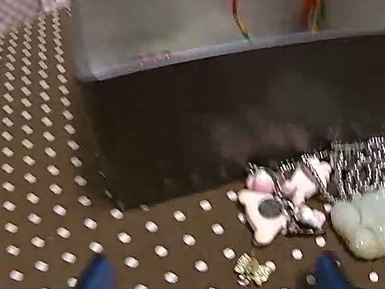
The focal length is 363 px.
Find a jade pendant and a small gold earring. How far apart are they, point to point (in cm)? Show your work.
Jade pendant: at (373, 221), depth ≈ 13.6 cm
Small gold earring: at (254, 268), depth ≈ 12.8 cm
Offset in the image plane ≈ 5.3 cm
Depth offset = 13.6 - 12.8 = 0.8 cm
Total distance = √(offset in the image plane² + depth offset²) = √(5.3² + 0.8²) = 5.4 cm
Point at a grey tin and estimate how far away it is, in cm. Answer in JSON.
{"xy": [247, 109], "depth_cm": 12.4}
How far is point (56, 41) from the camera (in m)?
0.231
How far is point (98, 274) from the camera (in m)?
0.096
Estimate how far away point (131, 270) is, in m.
0.129
